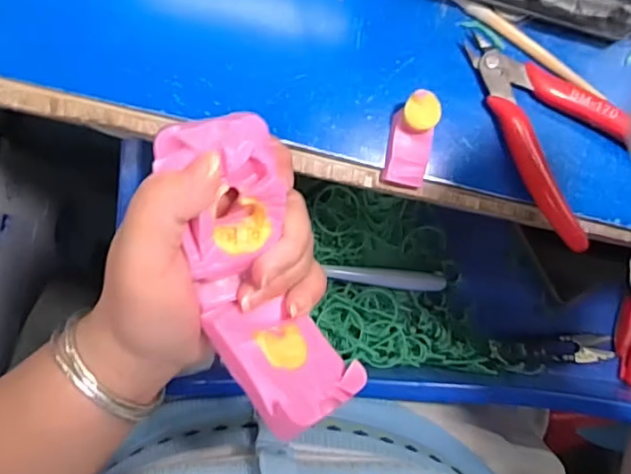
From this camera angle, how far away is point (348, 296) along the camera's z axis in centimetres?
42.8

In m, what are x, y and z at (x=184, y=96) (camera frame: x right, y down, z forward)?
(-0.068, -0.072, 0.289)

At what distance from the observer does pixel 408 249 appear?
43.9 centimetres

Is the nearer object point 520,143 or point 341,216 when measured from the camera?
point 520,143

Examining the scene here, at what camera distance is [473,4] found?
0.298 metres

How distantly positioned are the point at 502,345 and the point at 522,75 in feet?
0.746

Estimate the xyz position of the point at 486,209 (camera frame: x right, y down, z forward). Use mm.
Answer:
(93, -15, 305)

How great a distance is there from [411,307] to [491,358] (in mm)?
71

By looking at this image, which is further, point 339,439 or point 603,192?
point 339,439

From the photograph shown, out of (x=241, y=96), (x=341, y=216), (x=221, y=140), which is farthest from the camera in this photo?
(x=341, y=216)

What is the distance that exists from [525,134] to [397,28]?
0.291ft

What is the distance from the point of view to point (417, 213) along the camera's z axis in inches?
17.07

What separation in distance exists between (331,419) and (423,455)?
0.063 m

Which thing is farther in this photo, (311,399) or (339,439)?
(339,439)

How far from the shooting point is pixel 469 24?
0.999 feet

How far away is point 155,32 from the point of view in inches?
11.36

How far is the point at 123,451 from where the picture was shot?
36.0cm

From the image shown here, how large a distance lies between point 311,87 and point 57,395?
192mm

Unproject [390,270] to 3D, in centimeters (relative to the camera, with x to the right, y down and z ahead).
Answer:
(5.8, 2.6, 43.1)

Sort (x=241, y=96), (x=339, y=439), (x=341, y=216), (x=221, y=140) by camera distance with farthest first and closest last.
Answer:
(x=341, y=216)
(x=339, y=439)
(x=241, y=96)
(x=221, y=140)

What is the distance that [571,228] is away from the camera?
11.41 inches

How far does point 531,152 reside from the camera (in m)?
0.293

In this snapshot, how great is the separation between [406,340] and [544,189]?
0.178 meters
